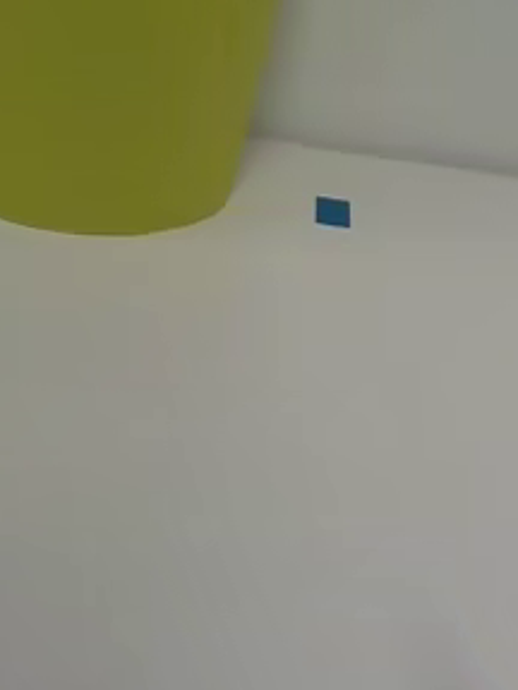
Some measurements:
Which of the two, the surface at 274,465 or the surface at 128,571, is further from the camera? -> Probably the surface at 274,465.
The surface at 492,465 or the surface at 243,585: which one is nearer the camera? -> It's the surface at 243,585.
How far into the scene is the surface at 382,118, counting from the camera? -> Looks like 23.3 inches.
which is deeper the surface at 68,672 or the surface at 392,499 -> The surface at 392,499, I'd say.
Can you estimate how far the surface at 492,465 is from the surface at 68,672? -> It's about 6.4 inches.
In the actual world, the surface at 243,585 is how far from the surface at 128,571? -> Close to 1.3 inches.
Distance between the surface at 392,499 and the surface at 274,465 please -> Best guess: 1.5 inches.
